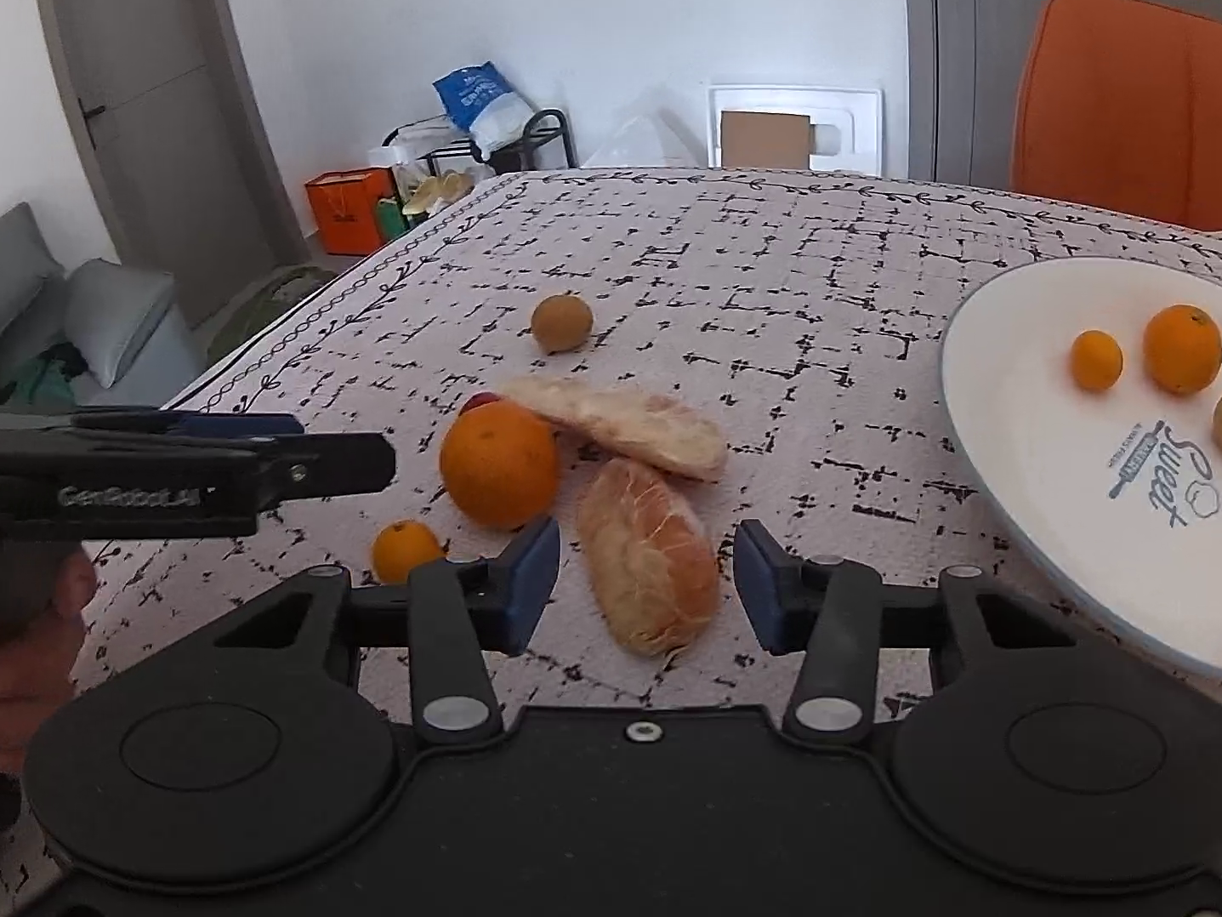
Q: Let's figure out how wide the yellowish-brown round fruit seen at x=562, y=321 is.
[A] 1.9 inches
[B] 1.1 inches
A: [B]
